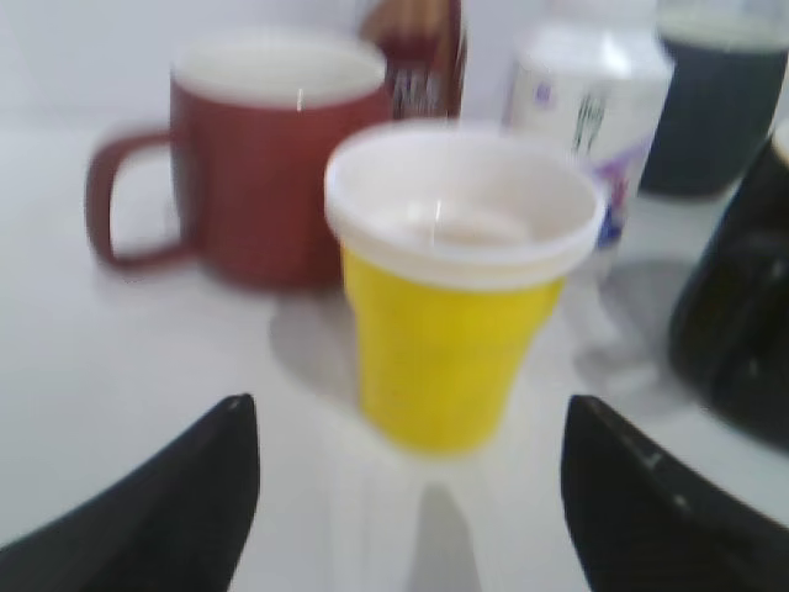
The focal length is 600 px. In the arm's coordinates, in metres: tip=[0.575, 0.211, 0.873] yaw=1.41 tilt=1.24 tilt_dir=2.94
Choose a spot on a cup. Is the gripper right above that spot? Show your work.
Cup: pixel (450, 334)
Where the gripper would land: (376, 564)
Error right in the picture ≈ 0.011 m
Error up in the picture ≈ 0.030 m
Picture right, in the arm's axes = (cos(yaw), sin(yaw)) = (cos(1.41), sin(1.41)) = (0.160, 0.987)
Picture up, in the arm's axes = (-sin(yaw), cos(yaw)) = (-0.987, 0.160)
Move = error right × picture right + error up × picture up = 0.011 × (0.160, 0.987) + 0.030 × (-0.987, 0.160) = (-0.028, 0.016) m
Target = tip + move = (0.575, 0.211) + (-0.028, 0.016) = (0.547, 0.227) m
Distance to move = √((-0.028)² + 0.016²) = 0.032 m
Lined up (within 0.02 m)? 0.032 ≥ 0.02, so no
